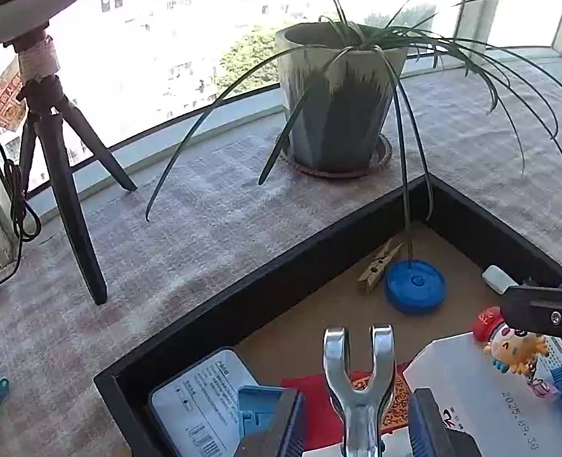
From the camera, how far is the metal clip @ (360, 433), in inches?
~4.5 inches

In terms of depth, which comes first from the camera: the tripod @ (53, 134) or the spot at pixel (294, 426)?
the spot at pixel (294, 426)

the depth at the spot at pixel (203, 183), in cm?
~44.2 centimetres

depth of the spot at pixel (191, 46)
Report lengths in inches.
~16.5 inches

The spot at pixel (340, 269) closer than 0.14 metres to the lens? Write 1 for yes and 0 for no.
0

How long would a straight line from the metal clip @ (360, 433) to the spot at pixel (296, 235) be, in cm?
~26.6 centimetres

